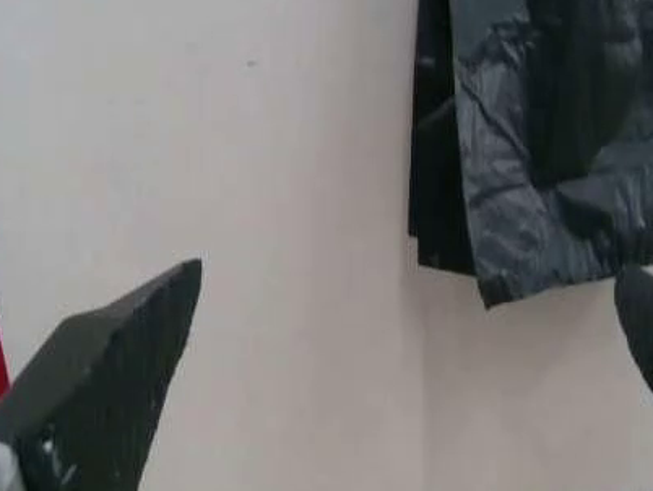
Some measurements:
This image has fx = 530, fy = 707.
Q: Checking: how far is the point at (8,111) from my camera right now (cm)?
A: Looks like 51.0 centimetres.
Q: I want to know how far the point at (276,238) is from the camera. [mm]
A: Estimated at 562 millimetres.
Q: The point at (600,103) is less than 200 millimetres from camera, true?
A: no
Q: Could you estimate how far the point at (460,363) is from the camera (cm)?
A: The point at (460,363) sits about 62.0 centimetres away.
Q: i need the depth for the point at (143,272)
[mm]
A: Estimated at 561 millimetres.
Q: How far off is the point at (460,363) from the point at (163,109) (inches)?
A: Around 15.4 inches, point to point.
